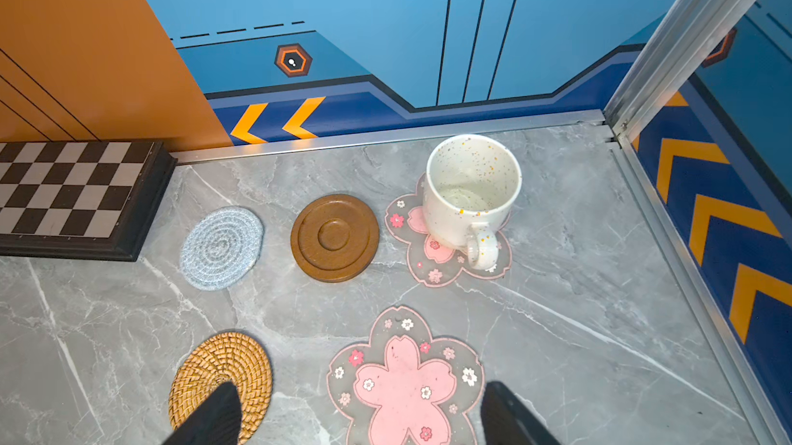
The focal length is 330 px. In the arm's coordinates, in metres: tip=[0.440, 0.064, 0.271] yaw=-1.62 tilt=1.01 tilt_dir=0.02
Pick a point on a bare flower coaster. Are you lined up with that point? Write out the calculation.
Bare flower coaster: at (403, 398)
Spot straight below the gripper: (392, 417)
Error right in the picture ≈ 0.012 m
Error up in the picture ≈ 0.016 m
Picture right, in the arm's axes = (cos(yaw), sin(yaw)) = (cos(-1.62), sin(-1.62)) = (-0.049, -0.999)
Picture up, in the arm's axes = (-sin(yaw), cos(yaw)) = (0.999, -0.049)
Move = error right × picture right + error up × picture up = 0.012 × (-0.049, -0.999) + 0.016 × (0.999, -0.049) = (0.015, -0.013) m
Target = tip + move = (0.440, 0.064) + (0.015, -0.013) = (0.455, 0.051) m
Length of the move = √(0.015² + (-0.013)²) = 0.01985 m
Lined up (within 0.02 m)? 0.01985 < 0.02, so yes
